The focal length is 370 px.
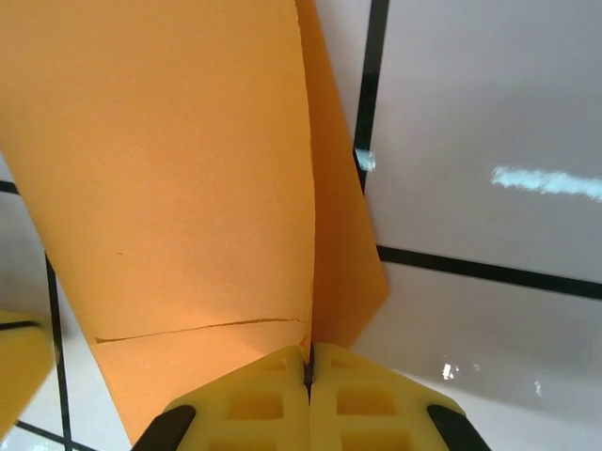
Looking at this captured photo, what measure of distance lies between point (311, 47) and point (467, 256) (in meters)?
0.059

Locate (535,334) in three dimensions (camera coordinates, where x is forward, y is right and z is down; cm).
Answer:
(8.4, 5.4, 2.4)

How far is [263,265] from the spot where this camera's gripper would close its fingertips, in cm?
2.8

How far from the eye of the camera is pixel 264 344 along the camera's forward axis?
104 millimetres

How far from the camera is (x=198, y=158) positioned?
0.314 feet

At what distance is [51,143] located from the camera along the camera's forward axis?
10.9cm

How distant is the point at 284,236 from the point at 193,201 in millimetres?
27

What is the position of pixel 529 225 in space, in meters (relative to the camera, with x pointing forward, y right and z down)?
(0.079, 0.049, -0.001)

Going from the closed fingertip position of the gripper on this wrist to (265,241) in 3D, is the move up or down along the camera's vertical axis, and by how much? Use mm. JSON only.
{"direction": "up", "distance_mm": 31}

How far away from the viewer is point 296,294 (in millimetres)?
97

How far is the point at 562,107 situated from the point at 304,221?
0.059 m

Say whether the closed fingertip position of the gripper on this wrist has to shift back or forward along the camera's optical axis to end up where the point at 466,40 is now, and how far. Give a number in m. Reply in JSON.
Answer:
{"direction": "back", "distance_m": 0.018}

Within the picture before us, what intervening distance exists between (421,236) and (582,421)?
0.057 metres

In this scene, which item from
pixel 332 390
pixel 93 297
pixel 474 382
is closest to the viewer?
pixel 332 390

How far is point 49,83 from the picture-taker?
10.4 centimetres

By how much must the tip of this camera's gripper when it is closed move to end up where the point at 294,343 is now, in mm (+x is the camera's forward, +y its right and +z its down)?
(8, -4, -3)

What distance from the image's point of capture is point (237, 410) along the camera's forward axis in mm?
71

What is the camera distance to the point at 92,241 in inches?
4.49

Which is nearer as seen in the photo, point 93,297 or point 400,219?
point 400,219

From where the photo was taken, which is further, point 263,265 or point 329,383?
point 263,265

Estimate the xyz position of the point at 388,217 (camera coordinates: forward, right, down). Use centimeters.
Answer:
(8.8, 2.1, -0.3)

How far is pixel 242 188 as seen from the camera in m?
0.094

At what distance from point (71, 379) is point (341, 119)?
5.28 inches

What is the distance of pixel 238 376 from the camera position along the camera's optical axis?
75 millimetres

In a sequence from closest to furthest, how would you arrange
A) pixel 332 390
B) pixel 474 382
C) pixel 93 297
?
pixel 332 390 → pixel 474 382 → pixel 93 297

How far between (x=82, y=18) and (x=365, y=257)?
0.096 meters
